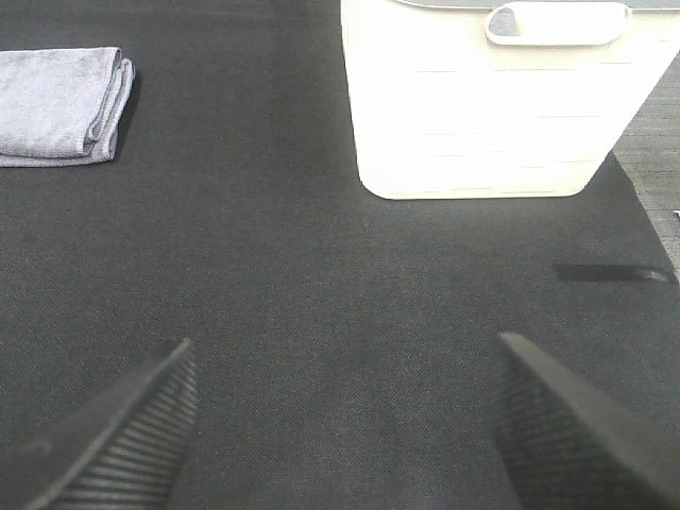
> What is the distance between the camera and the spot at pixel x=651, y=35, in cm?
The depth is 34.4 cm.
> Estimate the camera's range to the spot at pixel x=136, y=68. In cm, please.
About 59.9 cm from the camera.
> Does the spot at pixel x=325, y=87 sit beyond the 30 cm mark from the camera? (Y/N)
Y
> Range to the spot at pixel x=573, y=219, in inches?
The depth is 18.9 in.
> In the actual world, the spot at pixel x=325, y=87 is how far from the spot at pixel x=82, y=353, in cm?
I'd say 36.7 cm.
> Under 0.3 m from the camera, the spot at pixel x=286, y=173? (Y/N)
N
